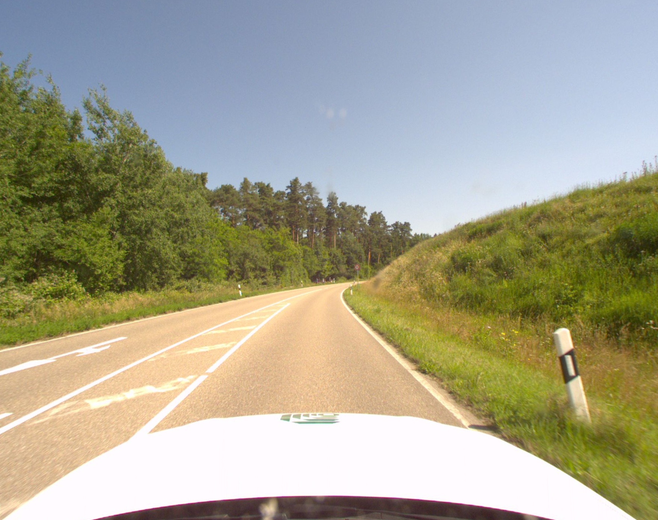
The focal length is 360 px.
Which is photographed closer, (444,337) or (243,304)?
(444,337)

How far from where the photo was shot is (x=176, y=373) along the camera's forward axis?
5.61m

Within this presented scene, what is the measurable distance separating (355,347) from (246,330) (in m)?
3.91

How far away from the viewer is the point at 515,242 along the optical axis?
19.5m

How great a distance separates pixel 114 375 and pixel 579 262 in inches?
595

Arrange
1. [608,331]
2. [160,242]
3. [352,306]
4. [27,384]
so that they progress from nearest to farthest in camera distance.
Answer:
[27,384] → [608,331] → [352,306] → [160,242]

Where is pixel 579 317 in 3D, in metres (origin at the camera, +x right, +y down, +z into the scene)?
(7.43, 1.74, 11.27)

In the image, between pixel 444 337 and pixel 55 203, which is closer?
pixel 444 337

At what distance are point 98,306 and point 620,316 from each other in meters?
22.3

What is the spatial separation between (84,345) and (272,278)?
44161mm

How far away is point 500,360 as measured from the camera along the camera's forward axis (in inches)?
258

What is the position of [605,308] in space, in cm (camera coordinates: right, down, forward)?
(822, 145, 1139)

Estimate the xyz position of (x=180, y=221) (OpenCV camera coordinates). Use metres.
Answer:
(-14.28, -3.53, 33.59)

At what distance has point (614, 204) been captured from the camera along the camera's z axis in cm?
1743

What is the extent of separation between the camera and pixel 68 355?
6903mm

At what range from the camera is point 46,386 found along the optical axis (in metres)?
4.95

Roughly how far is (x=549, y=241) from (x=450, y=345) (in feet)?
43.8

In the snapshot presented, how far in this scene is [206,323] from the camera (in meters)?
12.1

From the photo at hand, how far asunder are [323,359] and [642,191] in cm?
1793

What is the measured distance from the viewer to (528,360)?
6638 millimetres

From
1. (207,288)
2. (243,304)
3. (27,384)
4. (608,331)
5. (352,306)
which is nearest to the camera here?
(27,384)

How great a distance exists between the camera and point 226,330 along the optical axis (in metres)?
10.4

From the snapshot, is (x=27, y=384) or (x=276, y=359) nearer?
(x=27, y=384)
